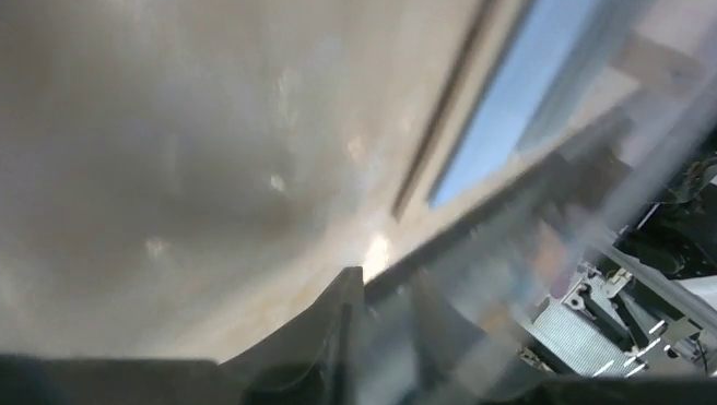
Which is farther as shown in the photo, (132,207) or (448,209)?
(448,209)

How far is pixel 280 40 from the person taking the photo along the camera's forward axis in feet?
0.299

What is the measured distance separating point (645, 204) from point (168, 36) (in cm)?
46.4

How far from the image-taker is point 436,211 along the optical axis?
0.762ft

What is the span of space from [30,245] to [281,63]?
54 millimetres

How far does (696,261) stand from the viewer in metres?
0.399

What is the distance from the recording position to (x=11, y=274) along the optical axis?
0.266ft

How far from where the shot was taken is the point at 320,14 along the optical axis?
0.310 feet

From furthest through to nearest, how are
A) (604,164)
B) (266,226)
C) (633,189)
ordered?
(604,164)
(633,189)
(266,226)

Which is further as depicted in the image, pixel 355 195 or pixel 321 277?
pixel 321 277

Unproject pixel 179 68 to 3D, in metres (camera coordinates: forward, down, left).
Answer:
(0.079, -0.022, 0.029)

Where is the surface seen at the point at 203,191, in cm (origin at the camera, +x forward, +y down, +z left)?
(10.2, -0.2, 3.3)

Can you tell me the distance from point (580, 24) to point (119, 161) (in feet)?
0.632

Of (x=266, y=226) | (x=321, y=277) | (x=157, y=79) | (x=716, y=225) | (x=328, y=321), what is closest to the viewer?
(x=157, y=79)

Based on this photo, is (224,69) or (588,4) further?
(588,4)

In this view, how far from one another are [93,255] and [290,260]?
68mm

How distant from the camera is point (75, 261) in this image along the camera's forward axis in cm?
8.9

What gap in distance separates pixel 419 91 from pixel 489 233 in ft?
0.799

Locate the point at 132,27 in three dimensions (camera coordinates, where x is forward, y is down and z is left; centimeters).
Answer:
(7.0, -2.5, 3.2)

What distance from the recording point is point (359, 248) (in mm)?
189

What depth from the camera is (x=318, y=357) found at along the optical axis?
0.081m

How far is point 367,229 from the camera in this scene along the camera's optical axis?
7.20 inches
